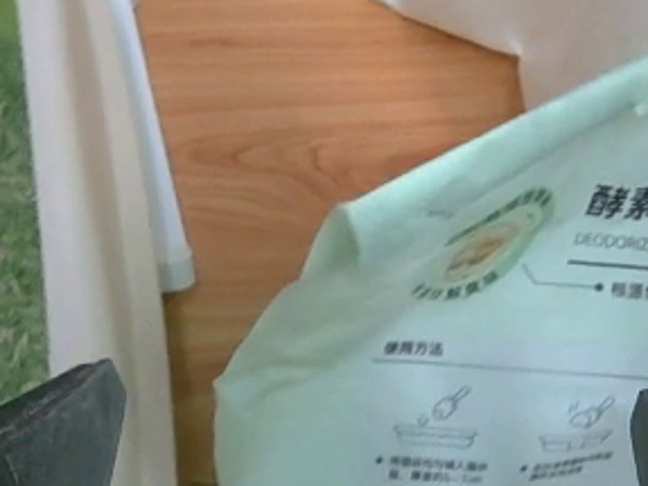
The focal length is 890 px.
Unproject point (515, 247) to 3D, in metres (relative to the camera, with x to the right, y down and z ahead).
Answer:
(0.058, 0.002, 0.265)

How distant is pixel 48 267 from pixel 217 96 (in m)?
0.214

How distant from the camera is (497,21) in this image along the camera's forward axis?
0.481 metres

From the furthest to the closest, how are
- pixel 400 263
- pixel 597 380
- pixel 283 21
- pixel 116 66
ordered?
pixel 283 21
pixel 116 66
pixel 597 380
pixel 400 263

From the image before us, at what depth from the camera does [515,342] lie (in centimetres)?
26.6

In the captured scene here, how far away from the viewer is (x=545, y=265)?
0.881ft

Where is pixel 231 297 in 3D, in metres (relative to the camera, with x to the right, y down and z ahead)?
(-0.043, 0.026, 0.414)

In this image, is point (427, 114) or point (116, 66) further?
point (427, 114)

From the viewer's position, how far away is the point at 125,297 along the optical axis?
29.7 cm

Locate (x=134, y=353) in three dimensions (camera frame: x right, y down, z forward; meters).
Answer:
(-0.062, 0.036, 0.291)

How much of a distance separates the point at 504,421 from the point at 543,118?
0.094m

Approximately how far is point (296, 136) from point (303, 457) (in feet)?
0.760

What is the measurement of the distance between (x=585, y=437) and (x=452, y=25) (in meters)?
0.293

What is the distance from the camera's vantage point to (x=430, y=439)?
0.264 meters

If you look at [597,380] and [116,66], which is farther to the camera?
[116,66]

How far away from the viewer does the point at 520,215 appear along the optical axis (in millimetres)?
252

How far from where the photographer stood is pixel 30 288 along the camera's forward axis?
382 mm

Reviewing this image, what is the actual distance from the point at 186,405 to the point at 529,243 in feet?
0.609

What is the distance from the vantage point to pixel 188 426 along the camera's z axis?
0.385 meters

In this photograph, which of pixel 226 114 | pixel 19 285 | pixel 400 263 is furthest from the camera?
pixel 226 114

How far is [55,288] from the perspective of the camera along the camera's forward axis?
0.867 feet

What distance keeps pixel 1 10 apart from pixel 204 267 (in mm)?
153
